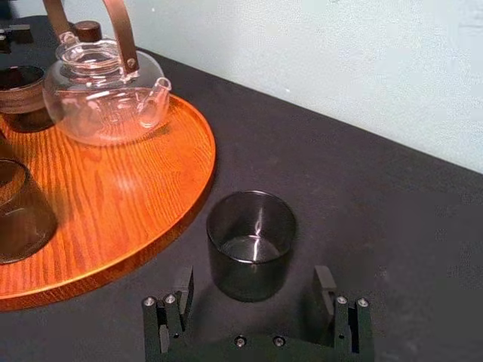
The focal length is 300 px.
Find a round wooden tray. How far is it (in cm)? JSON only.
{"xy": [123, 201], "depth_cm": 29.5}
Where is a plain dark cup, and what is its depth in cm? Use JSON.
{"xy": [250, 225], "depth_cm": 26.2}
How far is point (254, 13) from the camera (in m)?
0.409
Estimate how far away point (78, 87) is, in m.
0.315
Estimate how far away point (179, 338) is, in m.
0.140
